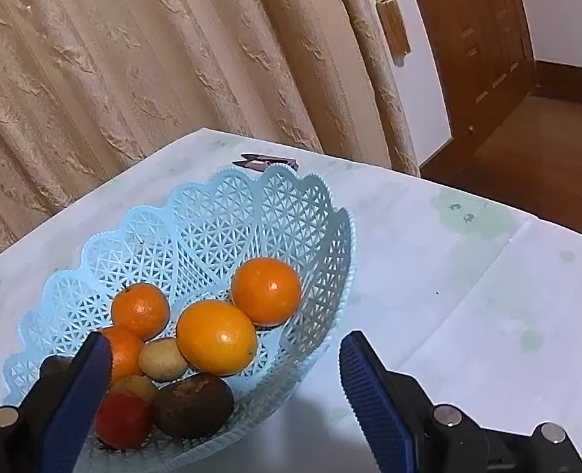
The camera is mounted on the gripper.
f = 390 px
Question: Based on this photo, what's the distance between the red fruit at x=125, y=420 and the counter at x=546, y=330, in mm? Digits only.
Answer: 199

Question: How much is the distance from the dark brown fruit at x=193, y=405 to the spot at x=484, y=172, in mm? Digits only.
Answer: 1642

Question: How much distance separates the camera from the dark brown fruit at x=193, y=405, in mm? Digits only.
Answer: 156

Question: I'm trying to tell which is farther from the camera, the counter at x=546, y=330 or the spot at x=529, y=216.
Answer: spot at x=529, y=216

Question: Let me check the distance from the spot at x=52, y=158 to the small yellowish-green fruit at x=163, y=359. Answer in mm. Digits only.
Answer: 675

Question: Is the small yellowish-green fruit at x=163, y=359 or is the red fruit at x=125, y=420 the farther one from the camera?
Answer: small yellowish-green fruit

Question: Identify whichever of the spot at x=52, y=158 and the spot at x=491, y=131 lies farther from the camera.
Answer: spot at x=491, y=131

Question: In this picture, how far from the camera is the spot at x=413, y=89, in mm? Digits only.
Answer: 1250

